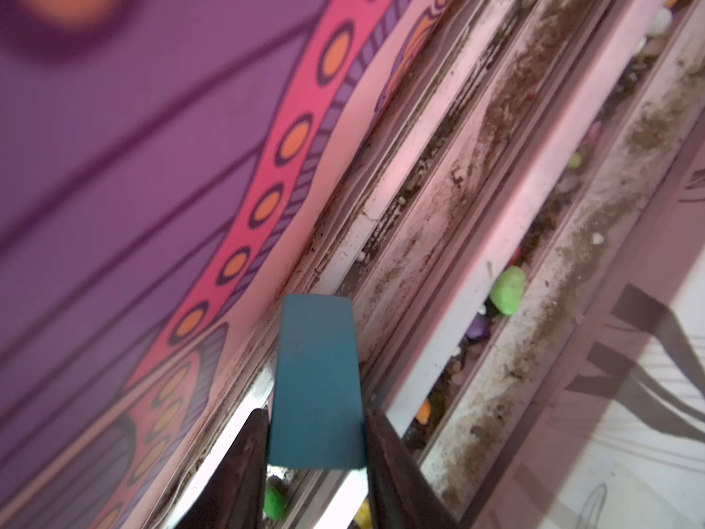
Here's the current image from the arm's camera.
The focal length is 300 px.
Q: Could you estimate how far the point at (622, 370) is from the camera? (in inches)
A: Looking through the camera, the point at (622, 370) is about 3.7 inches away.
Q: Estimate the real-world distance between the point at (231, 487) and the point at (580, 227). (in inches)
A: The Euclidean distance from the point at (231, 487) to the point at (580, 227) measures 4.6 inches.
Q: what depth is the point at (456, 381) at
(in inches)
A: The camera is separated from the point at (456, 381) by 3.8 inches.
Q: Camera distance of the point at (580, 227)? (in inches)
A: From the look of it, the point at (580, 227) is 4.0 inches from the camera.
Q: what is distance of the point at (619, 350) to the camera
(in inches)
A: The point at (619, 350) lies at roughly 3.7 inches from the camera.
